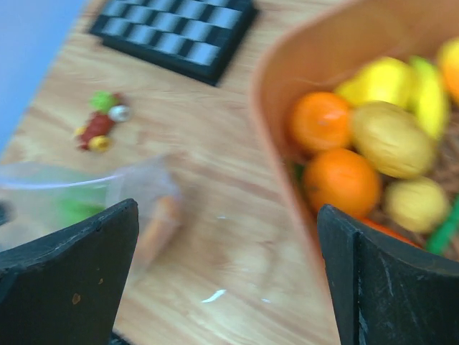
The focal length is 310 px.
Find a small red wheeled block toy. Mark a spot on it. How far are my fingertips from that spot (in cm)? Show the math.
Where the fingertips would meet: at (226, 208), depth ≈ 14.9 cm
Small red wheeled block toy: at (112, 113), depth ≈ 53.6 cm
Forward = object depth - fingertip depth = 53.6 - 14.9 = 38.7 cm
Right of the fingertips ≈ -21.6 cm
Down from the fingertips ≈ -11.8 cm
Total distance = √(forward² + right² + down²) = √(38.7² + (-21.6)² + (-11.8)²) = 45.9 cm
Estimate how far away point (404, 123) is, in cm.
28.7
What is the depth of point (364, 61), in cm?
35.7
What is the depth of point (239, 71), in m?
0.505
